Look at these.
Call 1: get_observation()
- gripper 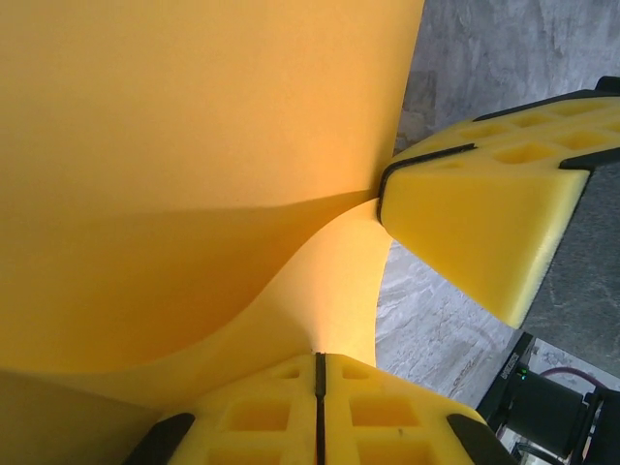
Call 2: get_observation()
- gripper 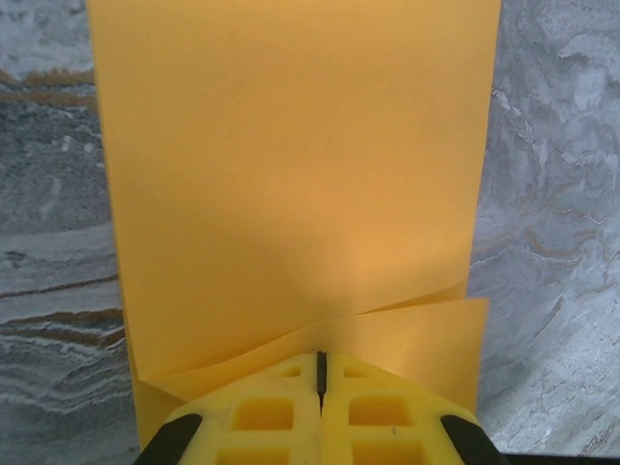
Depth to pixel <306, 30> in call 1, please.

63 mm

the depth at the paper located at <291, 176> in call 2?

79 mm

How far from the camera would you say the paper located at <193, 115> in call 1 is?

52 mm

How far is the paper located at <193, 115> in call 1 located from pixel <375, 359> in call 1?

103 mm

